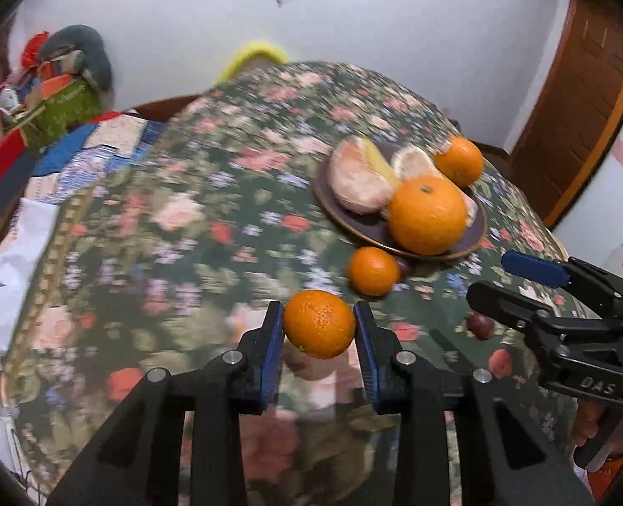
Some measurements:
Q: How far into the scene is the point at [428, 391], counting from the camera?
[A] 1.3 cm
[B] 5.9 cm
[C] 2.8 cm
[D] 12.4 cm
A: [B] 5.9 cm
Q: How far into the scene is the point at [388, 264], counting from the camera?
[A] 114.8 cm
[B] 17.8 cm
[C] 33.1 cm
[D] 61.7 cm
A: [B] 17.8 cm
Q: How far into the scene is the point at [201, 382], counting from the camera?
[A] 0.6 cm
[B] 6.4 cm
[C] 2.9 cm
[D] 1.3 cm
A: [B] 6.4 cm
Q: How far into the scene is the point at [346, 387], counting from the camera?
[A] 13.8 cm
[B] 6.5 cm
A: [A] 13.8 cm
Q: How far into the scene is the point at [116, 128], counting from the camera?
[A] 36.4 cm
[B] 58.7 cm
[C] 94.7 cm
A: [B] 58.7 cm
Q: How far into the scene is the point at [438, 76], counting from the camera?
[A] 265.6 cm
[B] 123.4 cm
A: [B] 123.4 cm
